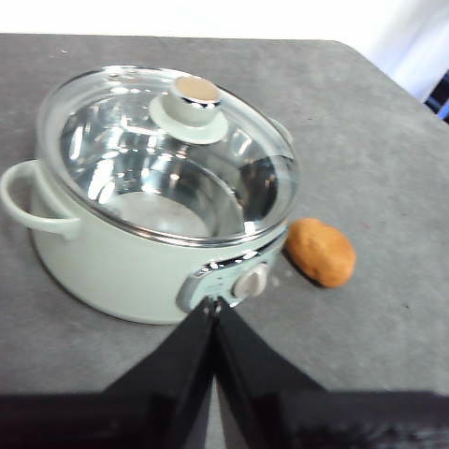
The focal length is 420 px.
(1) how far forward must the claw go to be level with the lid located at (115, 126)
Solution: ~0.329 metres
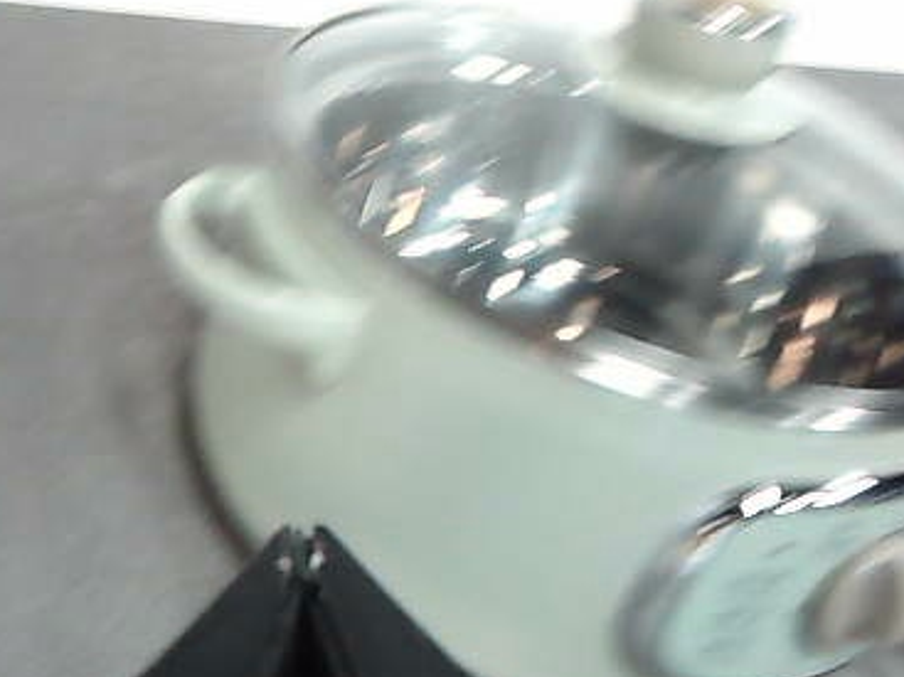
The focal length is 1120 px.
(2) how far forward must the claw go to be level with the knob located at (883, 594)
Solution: ~0.128 metres
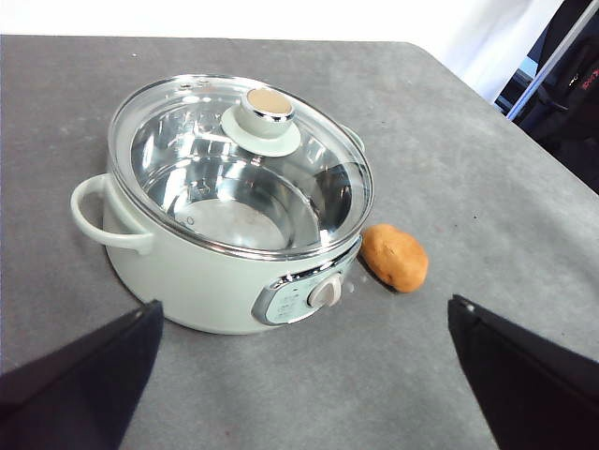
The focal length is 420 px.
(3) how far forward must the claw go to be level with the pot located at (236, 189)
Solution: ~0.373 metres
